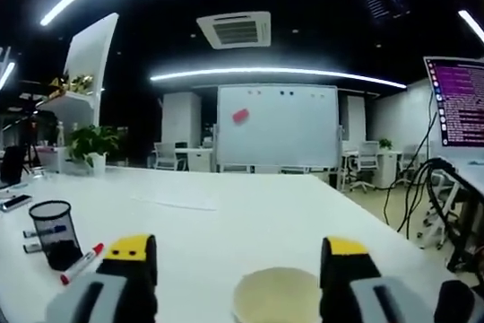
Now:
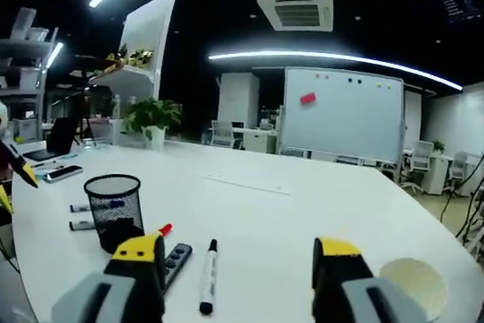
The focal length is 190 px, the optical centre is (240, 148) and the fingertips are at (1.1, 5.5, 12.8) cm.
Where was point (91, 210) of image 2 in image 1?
[38, 234]
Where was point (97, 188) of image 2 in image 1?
[38, 212]
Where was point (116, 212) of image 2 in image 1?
[59, 235]
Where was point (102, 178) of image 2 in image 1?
[43, 204]
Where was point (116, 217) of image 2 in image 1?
[59, 240]
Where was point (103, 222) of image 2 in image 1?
[49, 245]
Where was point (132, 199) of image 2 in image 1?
[66, 222]
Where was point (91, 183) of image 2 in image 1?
[35, 208]
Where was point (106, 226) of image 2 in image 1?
[51, 248]
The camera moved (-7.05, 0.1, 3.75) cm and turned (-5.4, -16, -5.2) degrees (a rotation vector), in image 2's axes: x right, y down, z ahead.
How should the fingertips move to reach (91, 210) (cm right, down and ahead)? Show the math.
Match in image 1: (38, 234)
Lens distortion: too large to triangulate
Estimated depth ≈ 18.6 cm
Right of the camera ≈ -20.0 cm
Down from the camera ≈ 8.3 cm
Offset = (right, down, depth) − fingertips = (-20.0, 8.3, 18.6) − (1.1, 5.5, 12.8) = (-21.1, 2.8, 5.8) cm
If I closed now, would that point be between the fingertips? no
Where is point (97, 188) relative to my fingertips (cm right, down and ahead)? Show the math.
Match in image 1: (38, 212)
Lens distortion: too large to triangulate
Estimated depth ≈ 21.8 cm
Right of the camera ≈ -21.4 cm
Down from the camera ≈ 6.0 cm
Offset = (right, down, depth) − fingertips = (-21.4, 6.0, 21.8) − (1.1, 5.5, 12.8) = (-22.5, 0.5, 9.0) cm
If I closed now, would that point be between the fingertips? no
